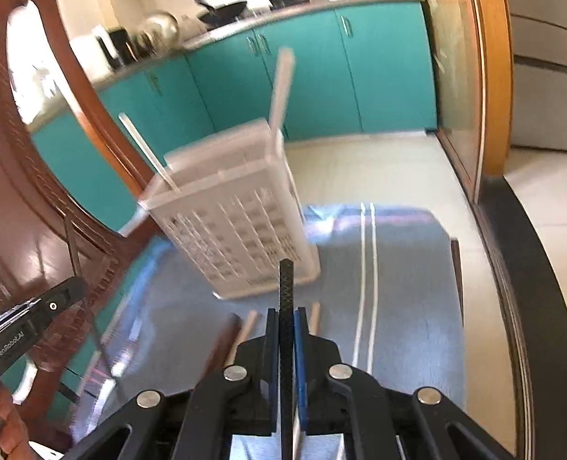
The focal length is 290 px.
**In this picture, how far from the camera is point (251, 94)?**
145.2 cm or so.

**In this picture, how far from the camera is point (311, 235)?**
38.0 cm or so.

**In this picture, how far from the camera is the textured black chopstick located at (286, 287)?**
13.3 cm or so.

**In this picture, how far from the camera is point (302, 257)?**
30.5 cm or so.

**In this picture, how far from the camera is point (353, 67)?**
123.8 cm or so.

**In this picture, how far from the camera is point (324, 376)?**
7.8 cm or so.

